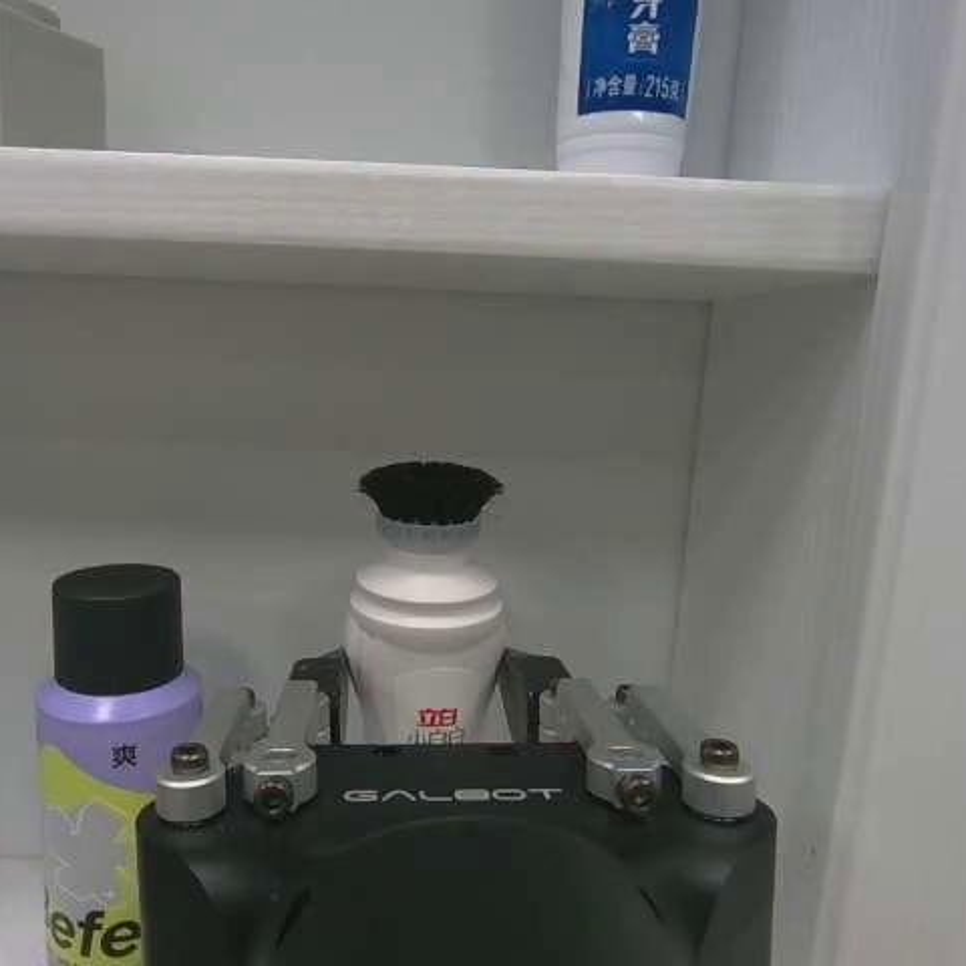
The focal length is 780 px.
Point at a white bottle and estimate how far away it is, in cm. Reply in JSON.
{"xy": [626, 49], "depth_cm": 19.3}
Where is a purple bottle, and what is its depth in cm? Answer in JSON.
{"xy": [121, 703], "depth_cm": 20.0}
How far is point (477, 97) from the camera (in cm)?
23.5
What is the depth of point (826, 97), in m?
0.172
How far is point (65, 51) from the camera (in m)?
0.193
